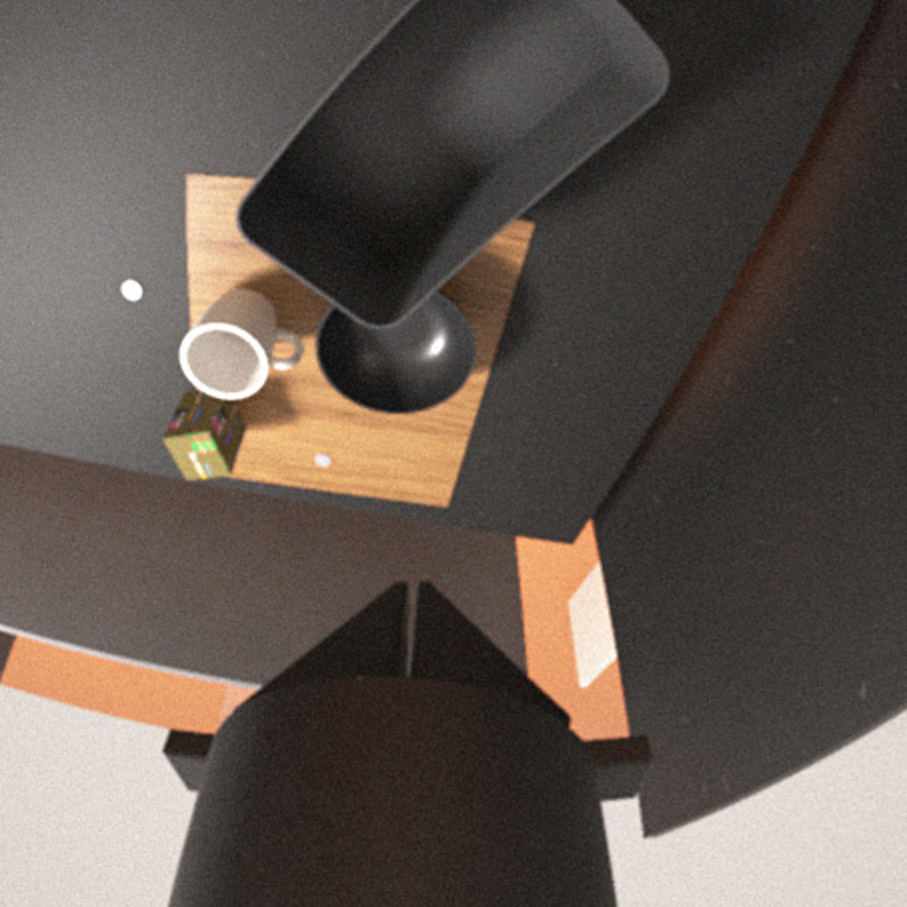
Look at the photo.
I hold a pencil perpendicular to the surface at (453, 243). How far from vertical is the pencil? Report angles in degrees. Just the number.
90
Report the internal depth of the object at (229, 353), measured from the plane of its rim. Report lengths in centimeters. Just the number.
8
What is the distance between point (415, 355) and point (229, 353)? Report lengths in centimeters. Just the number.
20
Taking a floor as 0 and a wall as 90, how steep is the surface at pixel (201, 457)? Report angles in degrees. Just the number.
0
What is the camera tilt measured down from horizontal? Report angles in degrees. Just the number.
46
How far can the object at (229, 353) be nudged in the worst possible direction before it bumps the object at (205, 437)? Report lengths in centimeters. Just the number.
5
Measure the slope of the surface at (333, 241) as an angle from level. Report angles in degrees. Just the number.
90
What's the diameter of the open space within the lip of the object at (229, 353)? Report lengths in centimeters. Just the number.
8
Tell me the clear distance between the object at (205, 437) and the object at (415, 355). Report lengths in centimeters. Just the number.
14
